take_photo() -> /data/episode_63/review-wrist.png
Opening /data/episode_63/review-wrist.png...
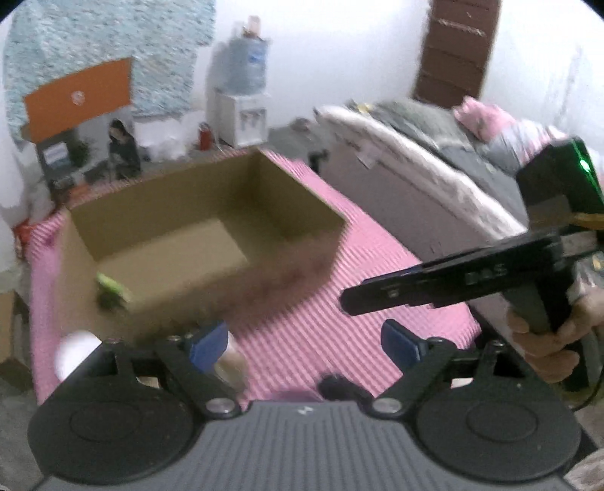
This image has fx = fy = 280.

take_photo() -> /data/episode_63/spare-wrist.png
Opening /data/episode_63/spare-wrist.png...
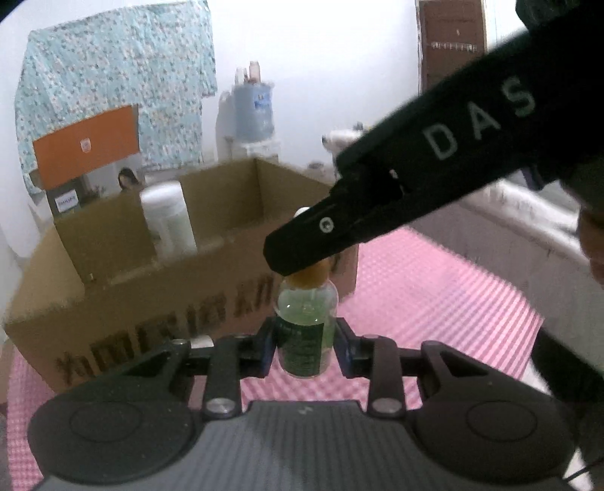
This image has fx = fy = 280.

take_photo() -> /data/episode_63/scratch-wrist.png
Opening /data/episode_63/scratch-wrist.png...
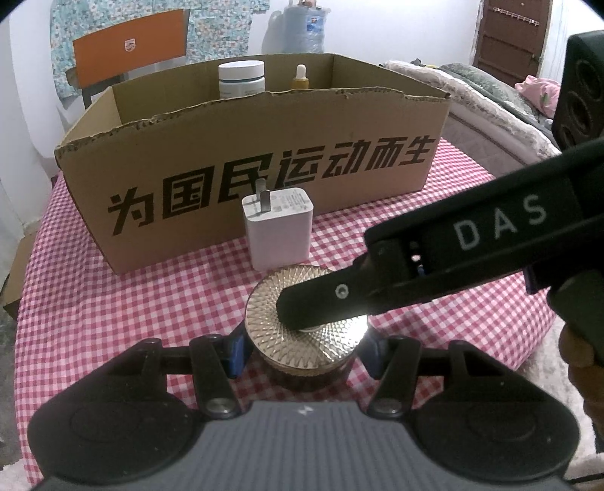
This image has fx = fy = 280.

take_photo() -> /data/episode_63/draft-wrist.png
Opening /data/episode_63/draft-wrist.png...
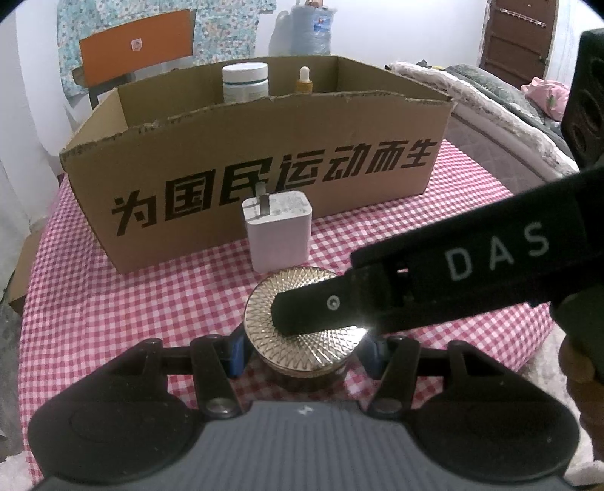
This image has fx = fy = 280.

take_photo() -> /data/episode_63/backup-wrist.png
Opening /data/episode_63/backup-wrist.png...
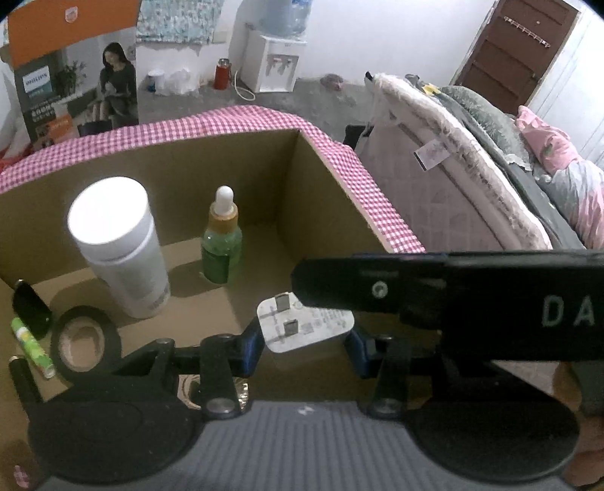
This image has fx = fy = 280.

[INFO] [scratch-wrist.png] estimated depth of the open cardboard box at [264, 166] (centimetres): 18
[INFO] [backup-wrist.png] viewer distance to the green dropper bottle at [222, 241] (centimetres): 20
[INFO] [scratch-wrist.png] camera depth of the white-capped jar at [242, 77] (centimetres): 25
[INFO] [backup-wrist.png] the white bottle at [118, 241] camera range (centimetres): 13
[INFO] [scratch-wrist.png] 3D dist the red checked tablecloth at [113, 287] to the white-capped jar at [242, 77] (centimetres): 24
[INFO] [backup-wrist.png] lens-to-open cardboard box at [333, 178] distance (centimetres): 19
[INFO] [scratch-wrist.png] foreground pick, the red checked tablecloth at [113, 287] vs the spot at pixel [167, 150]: spot at pixel [167, 150]
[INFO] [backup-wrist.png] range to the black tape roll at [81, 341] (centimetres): 17
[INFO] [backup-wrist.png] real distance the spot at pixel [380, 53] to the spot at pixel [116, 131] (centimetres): 222
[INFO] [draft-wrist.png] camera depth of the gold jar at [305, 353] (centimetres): 11
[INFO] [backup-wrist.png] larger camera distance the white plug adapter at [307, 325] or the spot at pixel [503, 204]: spot at pixel [503, 204]
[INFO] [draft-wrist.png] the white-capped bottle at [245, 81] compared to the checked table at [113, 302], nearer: checked table
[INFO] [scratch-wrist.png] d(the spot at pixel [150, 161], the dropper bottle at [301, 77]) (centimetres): 25
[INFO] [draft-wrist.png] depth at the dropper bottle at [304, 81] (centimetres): 30
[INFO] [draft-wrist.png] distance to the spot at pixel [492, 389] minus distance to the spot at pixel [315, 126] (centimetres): -12
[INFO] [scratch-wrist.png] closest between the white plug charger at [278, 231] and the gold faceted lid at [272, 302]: gold faceted lid
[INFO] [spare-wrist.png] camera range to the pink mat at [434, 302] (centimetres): 28
